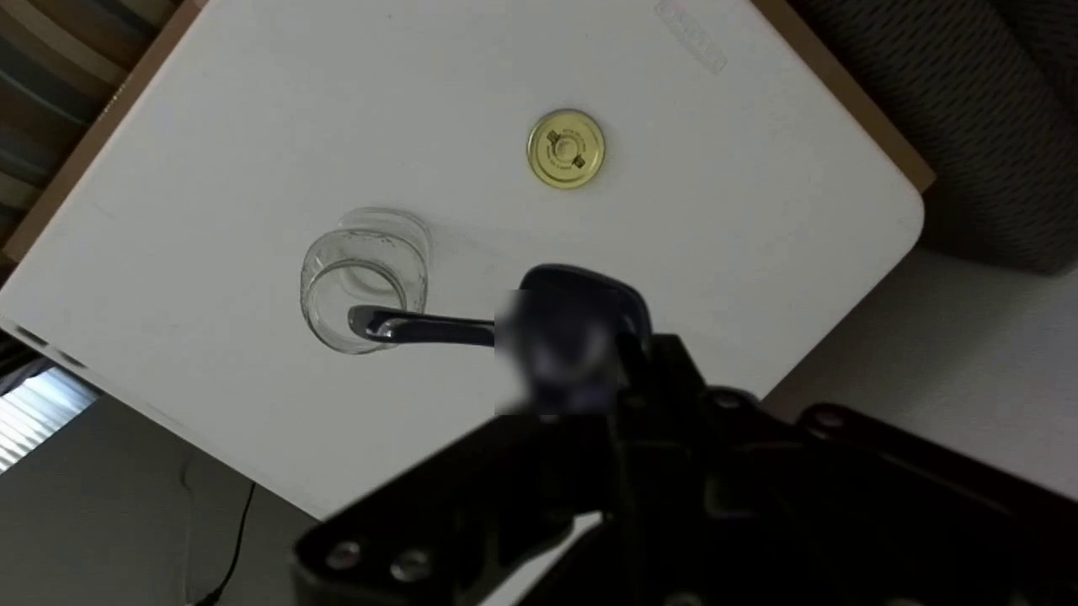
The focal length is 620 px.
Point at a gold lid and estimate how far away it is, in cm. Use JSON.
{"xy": [567, 146], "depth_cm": 52.7}
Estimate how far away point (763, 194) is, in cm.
57.0
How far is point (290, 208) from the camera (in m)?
0.522
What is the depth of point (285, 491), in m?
0.603
